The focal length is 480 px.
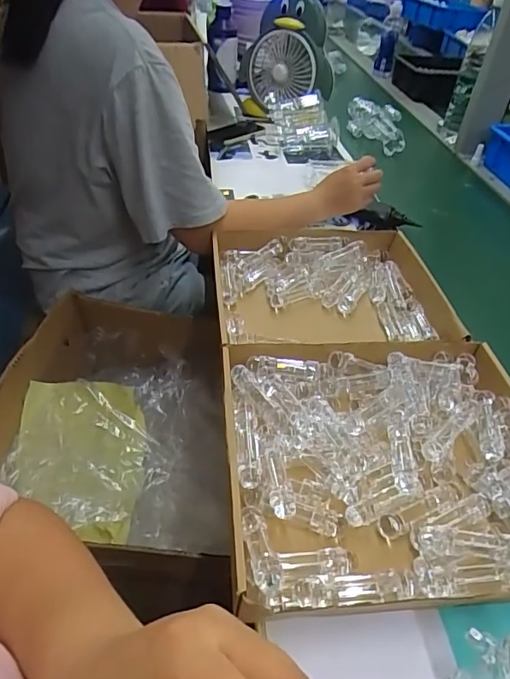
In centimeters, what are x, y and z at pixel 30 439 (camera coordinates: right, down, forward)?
(-32.7, 14.5, 70.1)

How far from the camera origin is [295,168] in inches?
42.57

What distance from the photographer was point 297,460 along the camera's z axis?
483mm

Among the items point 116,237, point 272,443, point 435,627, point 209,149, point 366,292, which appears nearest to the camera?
point 435,627

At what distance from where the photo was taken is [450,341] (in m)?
0.578

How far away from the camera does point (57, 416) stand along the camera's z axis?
74.8 centimetres

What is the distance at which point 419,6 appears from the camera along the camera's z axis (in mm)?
2234

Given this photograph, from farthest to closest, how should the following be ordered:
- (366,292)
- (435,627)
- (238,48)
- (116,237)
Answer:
(238,48) > (116,237) > (366,292) > (435,627)

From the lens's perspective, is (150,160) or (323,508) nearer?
(323,508)

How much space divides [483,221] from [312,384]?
2.212ft

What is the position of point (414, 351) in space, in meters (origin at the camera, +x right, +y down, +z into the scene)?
(0.190, 0.015, 0.573)

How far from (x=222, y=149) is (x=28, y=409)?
72.1 centimetres

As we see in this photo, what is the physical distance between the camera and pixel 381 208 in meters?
0.899

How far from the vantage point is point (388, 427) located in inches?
19.73

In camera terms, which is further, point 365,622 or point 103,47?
point 103,47

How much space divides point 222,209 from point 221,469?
385 mm

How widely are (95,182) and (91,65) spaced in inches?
6.15

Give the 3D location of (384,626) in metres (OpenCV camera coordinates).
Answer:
(0.106, 0.235, 0.393)

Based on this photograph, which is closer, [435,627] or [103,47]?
[435,627]

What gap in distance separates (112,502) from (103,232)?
438 millimetres

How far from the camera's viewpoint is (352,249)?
2.464 ft

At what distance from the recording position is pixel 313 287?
711 mm

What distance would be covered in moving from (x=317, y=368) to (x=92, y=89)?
0.491 meters
